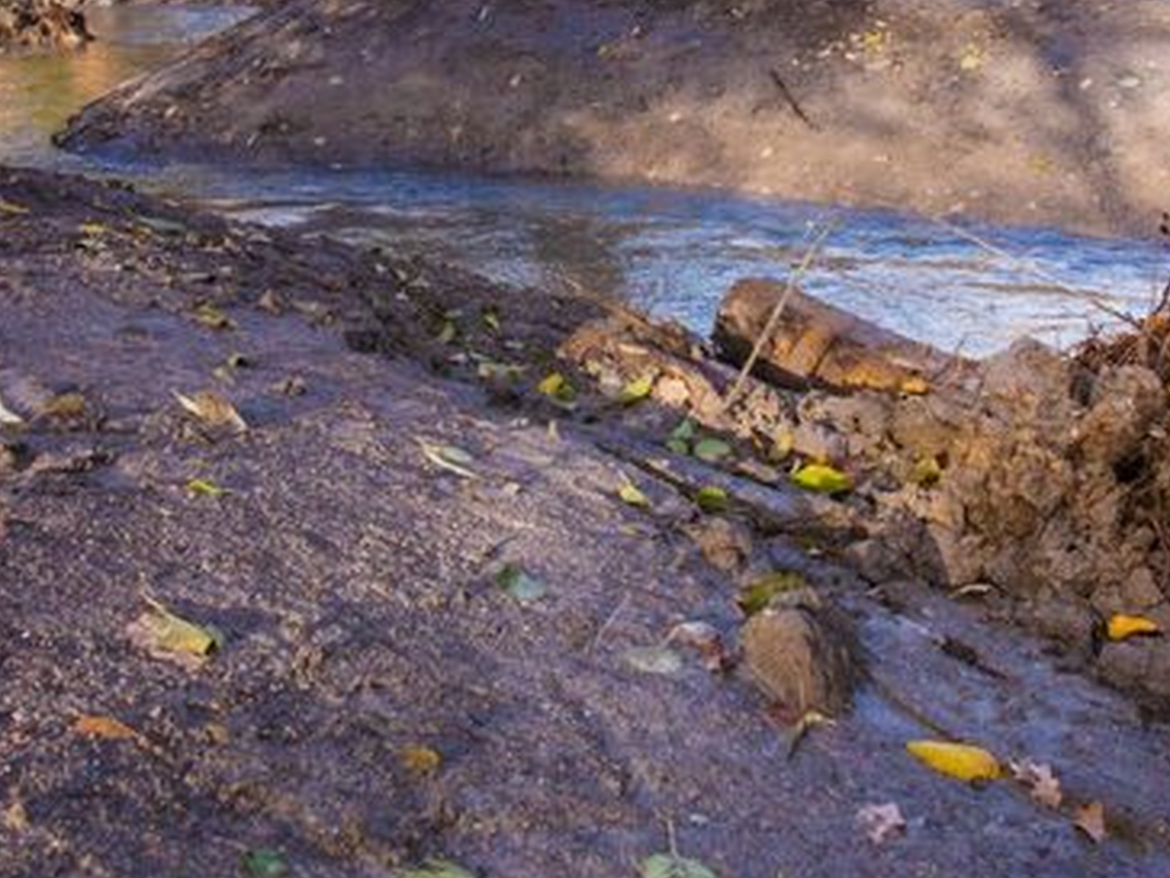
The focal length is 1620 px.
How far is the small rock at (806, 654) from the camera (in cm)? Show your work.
Opposite edges: (800, 591), (800, 717)
Physical size ≈ 23.1 cm
Size in pixels = 717 − 591 = 126 px
Depth = focal length × physical size / size in pixels = 1620 × 23.1 / 126 = 297.0 cm
